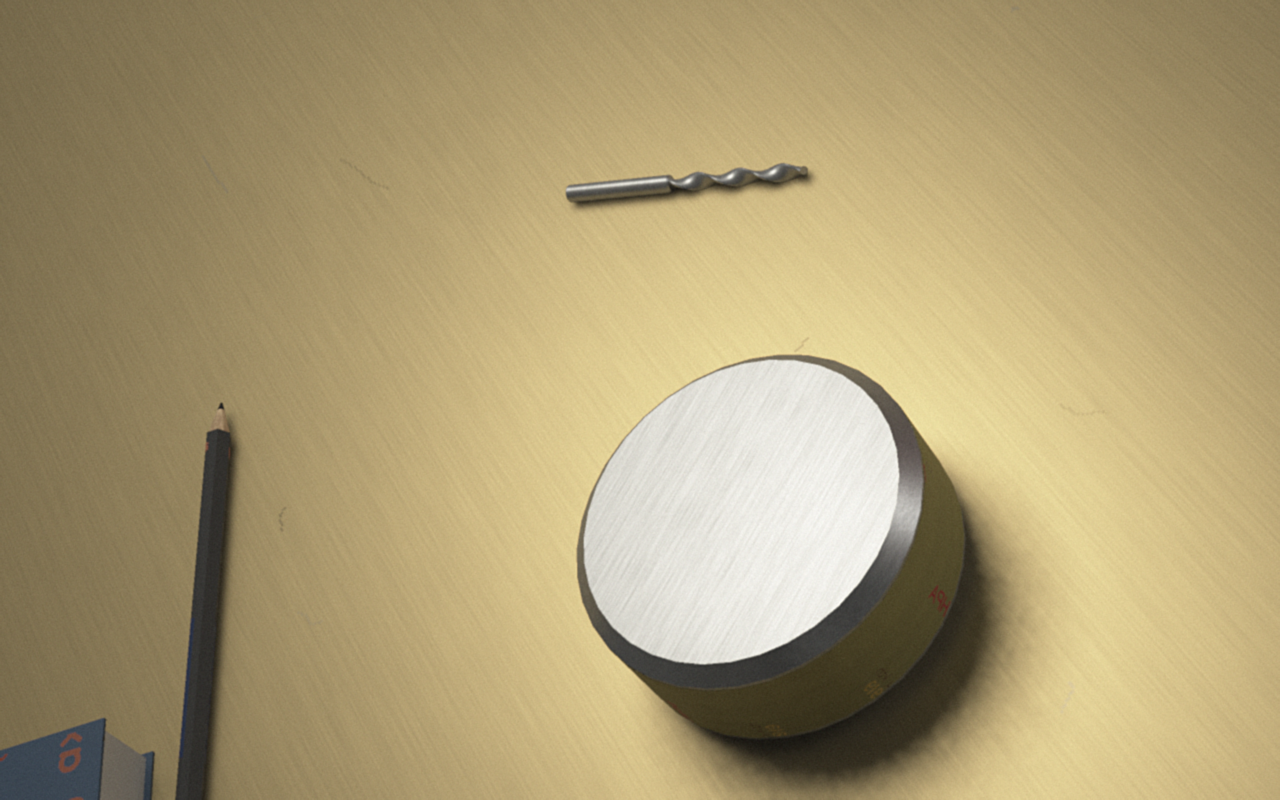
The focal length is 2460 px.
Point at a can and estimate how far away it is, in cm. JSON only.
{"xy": [771, 547], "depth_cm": 53.9}
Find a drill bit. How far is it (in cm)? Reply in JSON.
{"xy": [685, 182], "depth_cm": 65.3}
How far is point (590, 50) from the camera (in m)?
0.702
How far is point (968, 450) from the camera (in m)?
0.572
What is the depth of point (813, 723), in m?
0.543
